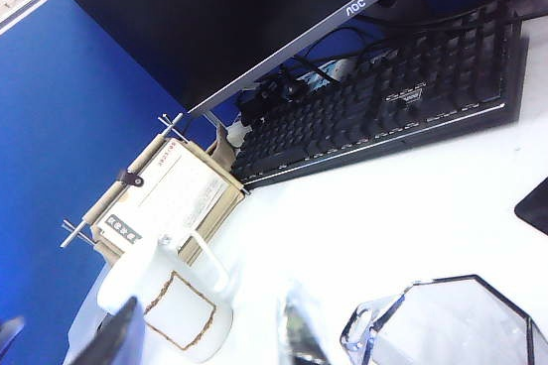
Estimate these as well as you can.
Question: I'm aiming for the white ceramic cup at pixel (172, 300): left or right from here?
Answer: left

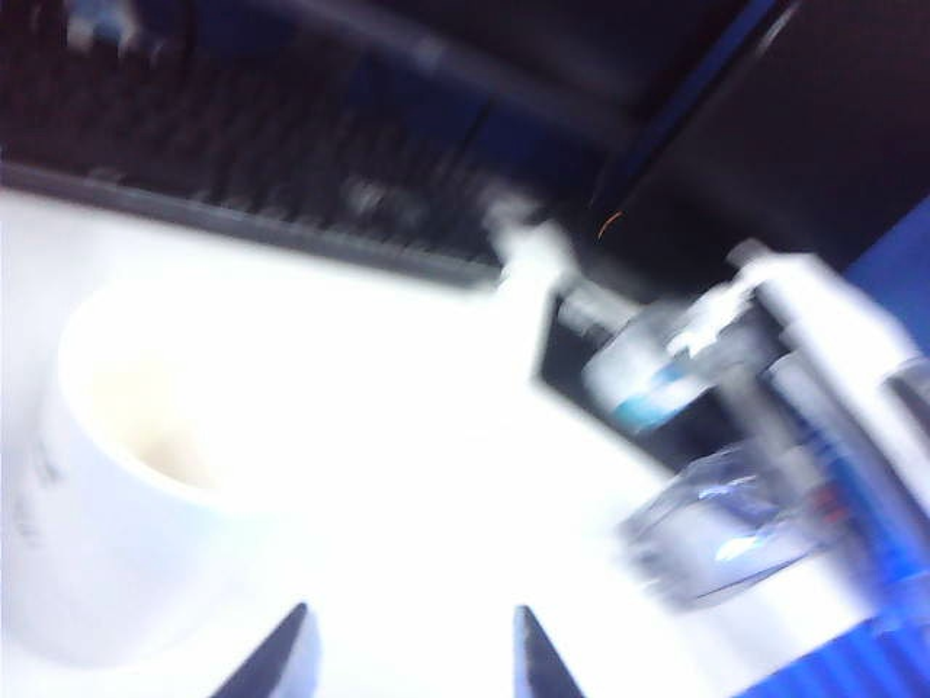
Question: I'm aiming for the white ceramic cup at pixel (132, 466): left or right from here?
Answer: left

